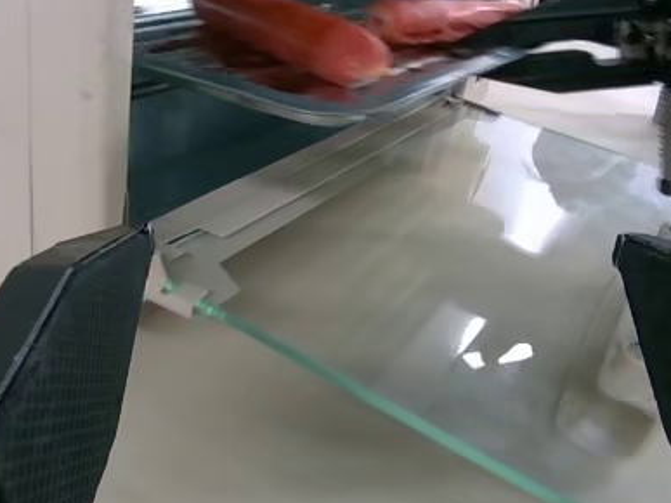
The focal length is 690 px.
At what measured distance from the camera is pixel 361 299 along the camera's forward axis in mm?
278

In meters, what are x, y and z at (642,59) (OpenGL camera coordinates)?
(0.119, 0.074, -0.259)

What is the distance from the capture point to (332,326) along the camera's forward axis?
25.9 cm

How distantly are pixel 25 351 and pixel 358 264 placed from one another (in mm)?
237

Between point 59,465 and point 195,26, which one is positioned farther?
point 195,26

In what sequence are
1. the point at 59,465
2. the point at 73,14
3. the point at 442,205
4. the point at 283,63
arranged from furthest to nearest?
the point at 442,205, the point at 283,63, the point at 73,14, the point at 59,465

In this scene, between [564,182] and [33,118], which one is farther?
[564,182]

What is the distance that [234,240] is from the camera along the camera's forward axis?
0.212 metres

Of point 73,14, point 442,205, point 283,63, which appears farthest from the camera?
point 442,205

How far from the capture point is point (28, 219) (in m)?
0.198

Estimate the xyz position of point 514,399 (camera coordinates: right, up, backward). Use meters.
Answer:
(0.062, -0.051, -0.239)

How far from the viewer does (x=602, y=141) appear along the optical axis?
0.474 m

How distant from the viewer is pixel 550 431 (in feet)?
0.745

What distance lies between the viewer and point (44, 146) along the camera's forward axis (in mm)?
183

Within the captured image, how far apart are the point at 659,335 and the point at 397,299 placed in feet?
0.631

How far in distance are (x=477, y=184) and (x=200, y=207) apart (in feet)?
0.736

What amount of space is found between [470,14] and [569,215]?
131 mm

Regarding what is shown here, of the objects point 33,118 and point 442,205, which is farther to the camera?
point 442,205

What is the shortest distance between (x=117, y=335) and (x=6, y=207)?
13.8cm

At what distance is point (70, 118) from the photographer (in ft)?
0.571

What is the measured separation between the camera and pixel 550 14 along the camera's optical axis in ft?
0.899

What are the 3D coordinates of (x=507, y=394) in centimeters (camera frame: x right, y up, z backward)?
(6.0, -5.0, -24.1)

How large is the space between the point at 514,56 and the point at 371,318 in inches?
4.74
